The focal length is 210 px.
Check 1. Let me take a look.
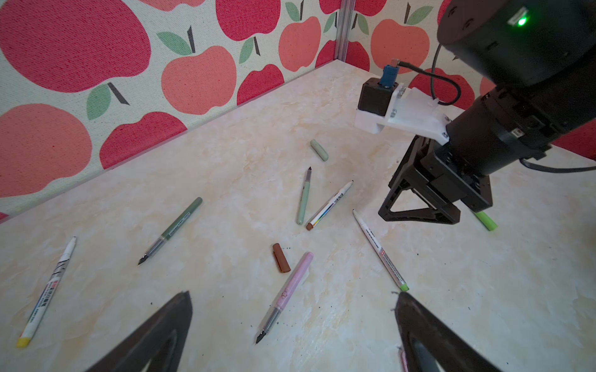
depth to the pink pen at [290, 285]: 28 cm
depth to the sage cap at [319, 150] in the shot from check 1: 45 cm
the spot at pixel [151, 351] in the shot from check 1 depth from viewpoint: 7 cm
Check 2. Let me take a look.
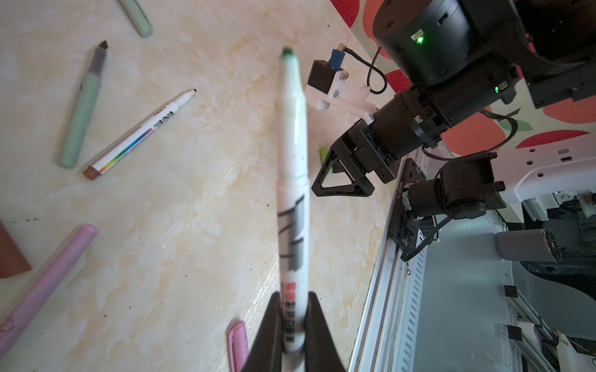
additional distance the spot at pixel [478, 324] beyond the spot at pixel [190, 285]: 29 cm
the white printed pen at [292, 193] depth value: 6 cm
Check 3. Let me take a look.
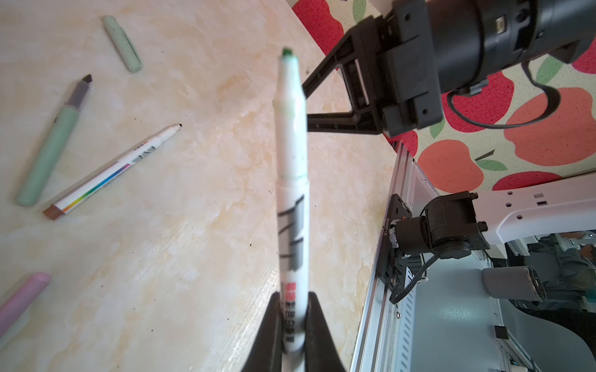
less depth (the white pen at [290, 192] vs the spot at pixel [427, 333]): The white pen at [290, 192]
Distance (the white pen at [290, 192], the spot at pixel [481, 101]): 64 cm
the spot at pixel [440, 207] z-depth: 36 cm
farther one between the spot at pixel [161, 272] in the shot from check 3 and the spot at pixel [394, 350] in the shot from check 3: The spot at pixel [394, 350] in the shot from check 3
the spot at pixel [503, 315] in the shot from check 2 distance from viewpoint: 58 cm
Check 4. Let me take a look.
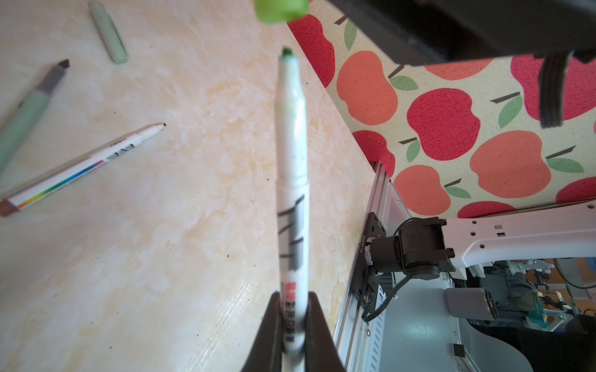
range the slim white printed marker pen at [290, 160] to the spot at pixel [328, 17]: 60 cm
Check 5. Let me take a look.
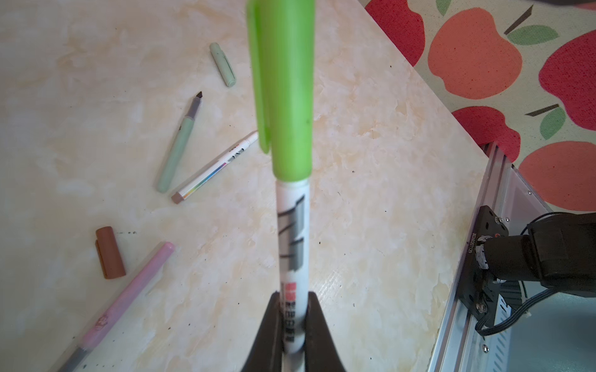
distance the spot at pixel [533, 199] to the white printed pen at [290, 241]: 73 cm
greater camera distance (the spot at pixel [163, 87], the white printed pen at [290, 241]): The spot at pixel [163, 87]
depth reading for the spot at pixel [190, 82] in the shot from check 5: 25 cm
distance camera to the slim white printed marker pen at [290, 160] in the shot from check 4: 6 cm
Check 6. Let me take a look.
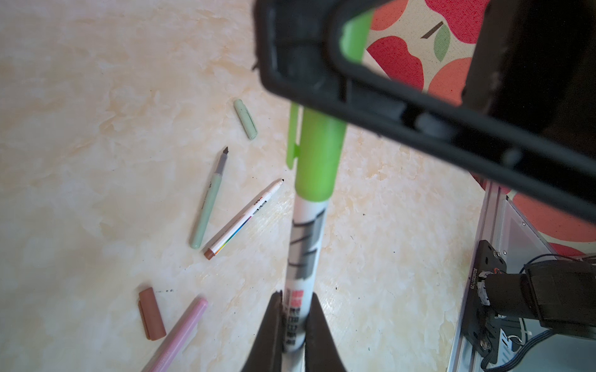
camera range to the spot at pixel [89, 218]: 20 cm
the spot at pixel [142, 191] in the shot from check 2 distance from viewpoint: 19 cm
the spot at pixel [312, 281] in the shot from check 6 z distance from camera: 8 cm
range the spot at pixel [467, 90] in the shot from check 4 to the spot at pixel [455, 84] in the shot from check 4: 3 cm
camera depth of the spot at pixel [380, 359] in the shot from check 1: 25 cm
